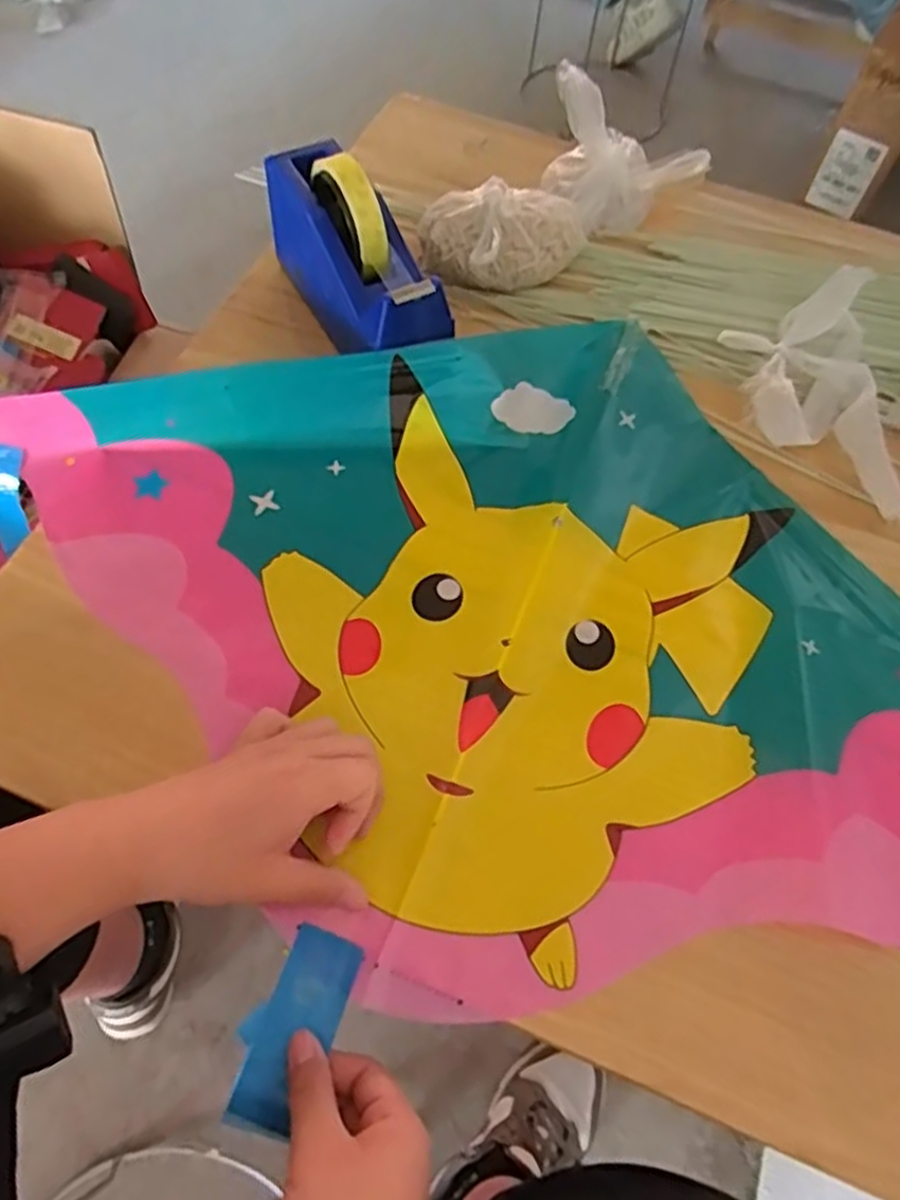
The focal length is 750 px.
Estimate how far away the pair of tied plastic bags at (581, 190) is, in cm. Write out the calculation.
Opposite edges: (598, 86), (427, 271)
Actual size: about 22.5 cm
Apparent size = sqrt((598 - 427)^2 + (271 - 86)^2) = 252 px
Depth = focal length * actual size / apparent size = 750 * 22.5 / 252 = 67.0 cm
